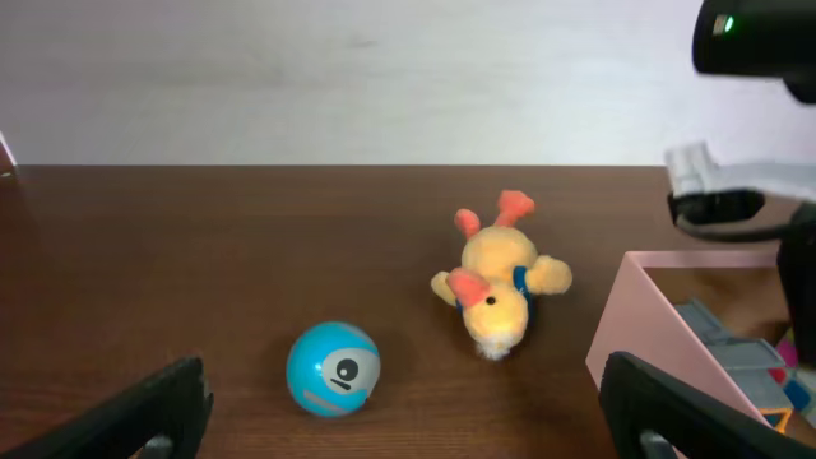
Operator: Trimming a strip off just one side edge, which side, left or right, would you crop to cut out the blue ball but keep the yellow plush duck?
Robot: left
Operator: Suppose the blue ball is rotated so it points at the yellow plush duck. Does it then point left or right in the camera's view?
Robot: right
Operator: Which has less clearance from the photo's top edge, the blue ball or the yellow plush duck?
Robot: the yellow plush duck
